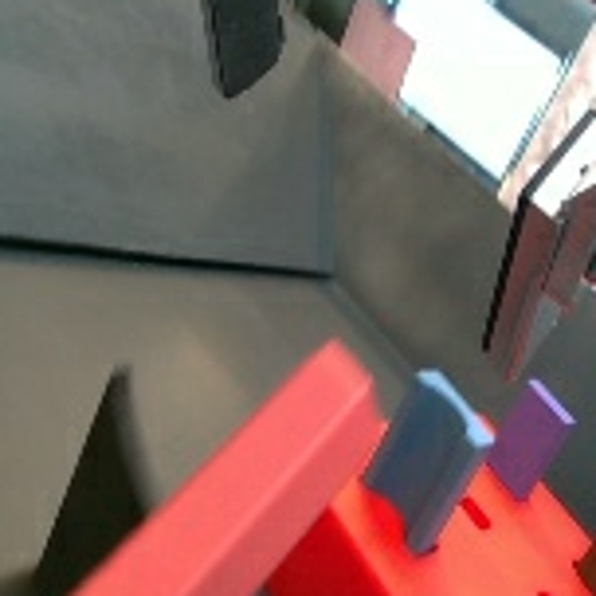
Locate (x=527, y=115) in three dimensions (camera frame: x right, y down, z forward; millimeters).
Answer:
(856, -511, 2226)

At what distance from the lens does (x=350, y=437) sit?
0.187 meters

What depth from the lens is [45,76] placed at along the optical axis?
1.279 feet

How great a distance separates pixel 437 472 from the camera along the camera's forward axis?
0.279 m

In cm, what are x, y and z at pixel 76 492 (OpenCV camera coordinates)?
(-7.6, 5.0, 21.4)

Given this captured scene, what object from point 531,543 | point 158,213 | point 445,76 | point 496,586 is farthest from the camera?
point 445,76

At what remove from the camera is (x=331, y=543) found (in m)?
0.265

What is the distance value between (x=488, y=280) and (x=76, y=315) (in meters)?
0.376

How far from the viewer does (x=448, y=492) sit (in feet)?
0.879

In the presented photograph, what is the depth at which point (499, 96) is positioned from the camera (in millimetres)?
2291

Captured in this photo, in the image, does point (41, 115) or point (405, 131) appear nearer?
point (41, 115)

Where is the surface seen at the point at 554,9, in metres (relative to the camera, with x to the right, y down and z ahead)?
(1.090, -0.919, 2.520)

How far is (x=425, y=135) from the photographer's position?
620 mm

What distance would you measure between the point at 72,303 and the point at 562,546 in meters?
0.317

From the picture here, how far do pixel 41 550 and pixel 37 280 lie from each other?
5.96 inches

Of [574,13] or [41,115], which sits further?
[574,13]

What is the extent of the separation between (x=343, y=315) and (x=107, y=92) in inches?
10.45

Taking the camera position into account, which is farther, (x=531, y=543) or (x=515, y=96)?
(x=515, y=96)

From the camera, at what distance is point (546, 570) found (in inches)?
13.31

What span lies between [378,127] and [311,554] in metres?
0.444

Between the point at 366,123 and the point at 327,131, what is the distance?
44 mm

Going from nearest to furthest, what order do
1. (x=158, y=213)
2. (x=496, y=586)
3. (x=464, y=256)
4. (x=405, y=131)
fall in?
(x=496, y=586), (x=158, y=213), (x=464, y=256), (x=405, y=131)

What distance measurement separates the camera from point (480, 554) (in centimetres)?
30.8
